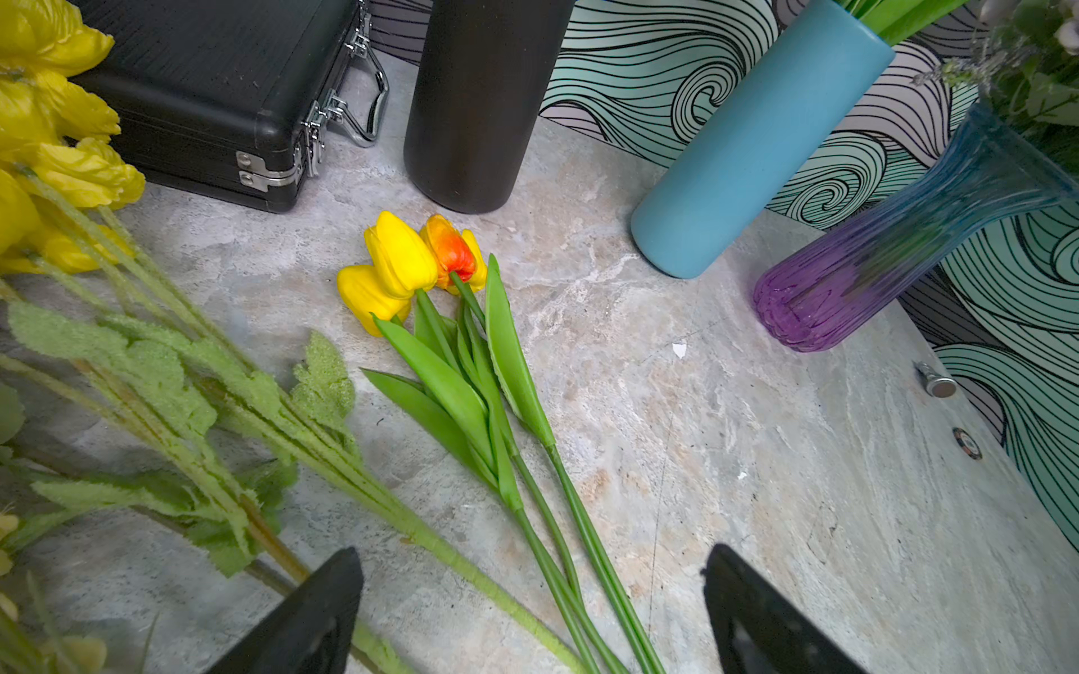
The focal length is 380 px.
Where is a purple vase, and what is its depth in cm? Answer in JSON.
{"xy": [882, 260], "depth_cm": 35.9}
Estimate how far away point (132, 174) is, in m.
0.20
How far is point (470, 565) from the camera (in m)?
0.20
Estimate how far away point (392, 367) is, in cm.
24.5
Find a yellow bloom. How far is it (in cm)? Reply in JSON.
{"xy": [361, 291], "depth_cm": 22.7}
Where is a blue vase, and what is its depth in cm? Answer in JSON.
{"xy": [829, 57], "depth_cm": 26.5}
